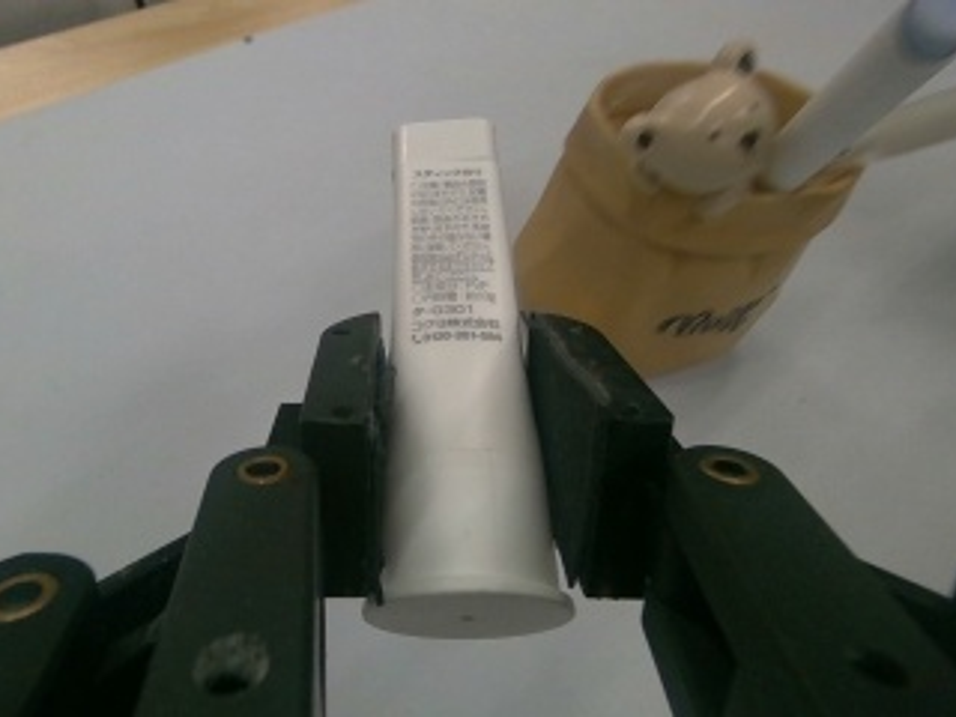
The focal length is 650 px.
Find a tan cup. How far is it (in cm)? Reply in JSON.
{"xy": [658, 273], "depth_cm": 17.9}
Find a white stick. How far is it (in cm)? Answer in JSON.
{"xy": [927, 31], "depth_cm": 10.4}
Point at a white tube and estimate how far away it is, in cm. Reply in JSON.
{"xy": [470, 575], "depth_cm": 7.6}
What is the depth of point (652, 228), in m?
0.170
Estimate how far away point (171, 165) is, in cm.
27.6
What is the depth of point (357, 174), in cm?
27.9
